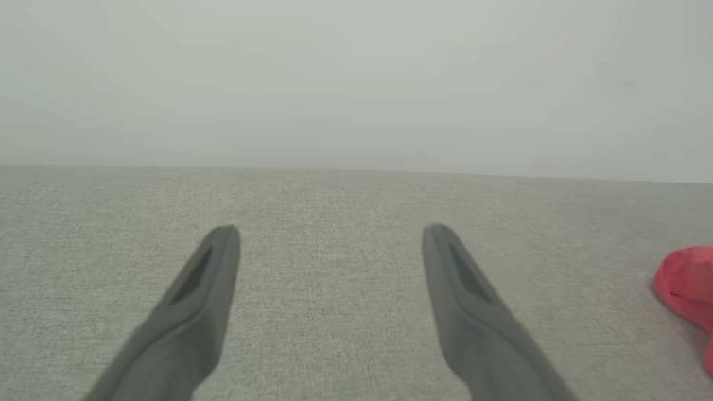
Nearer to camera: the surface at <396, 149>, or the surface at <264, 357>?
the surface at <264, 357>

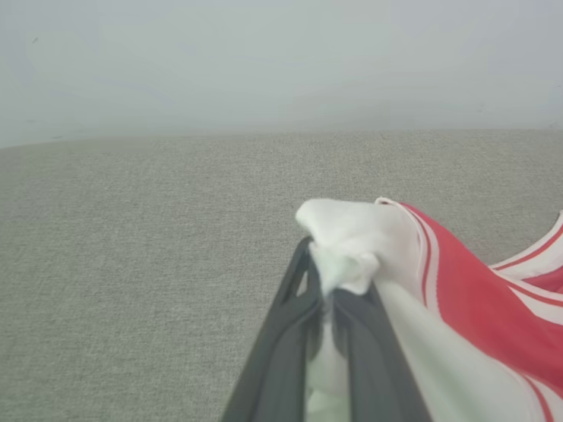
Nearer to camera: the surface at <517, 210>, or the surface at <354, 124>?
the surface at <517, 210>

